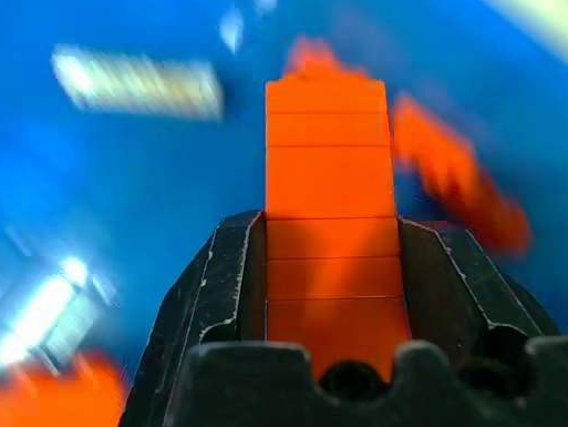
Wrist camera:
<question>depth of the orange brick near (330, 192)
I need it in cm.</question>
<answer>10.6</answer>
<question>depth from camera for pixel (483, 213)
I need it in cm.</question>
<answer>13.5</answer>
<question>how far away is pixel (404, 144) from the camera in this shot
I need it in cm.</question>
<answer>12.7</answer>
<question>Can you tell how far pixel (156, 189) is from the camera (cm)?</question>
<answer>13.6</answer>
<question>How far does the camera sit from pixel (476, 216) (cm)?</question>
<answer>13.3</answer>
<question>Determine whether pixel (317, 149) is positioned farther from the camera than pixel (116, 252).</question>
<answer>nope</answer>
